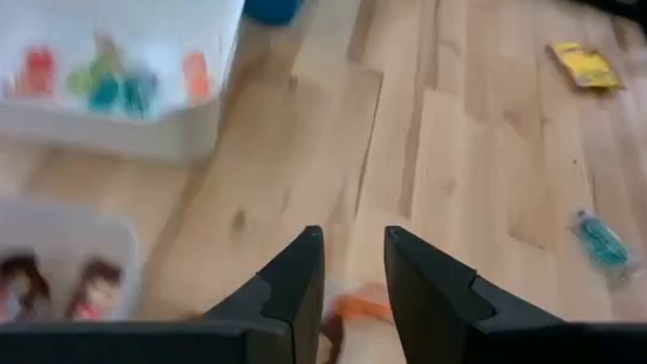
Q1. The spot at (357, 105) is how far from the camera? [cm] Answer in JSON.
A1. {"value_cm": 36.0}

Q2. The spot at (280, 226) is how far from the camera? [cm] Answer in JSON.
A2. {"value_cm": 28.5}

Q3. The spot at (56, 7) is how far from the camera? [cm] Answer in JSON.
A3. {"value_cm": 31.0}

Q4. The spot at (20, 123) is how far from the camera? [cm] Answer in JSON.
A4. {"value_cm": 24.6}

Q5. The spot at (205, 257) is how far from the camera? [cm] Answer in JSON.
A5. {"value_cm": 26.2}

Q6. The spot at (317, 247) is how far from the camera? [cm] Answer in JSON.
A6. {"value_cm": 9.0}

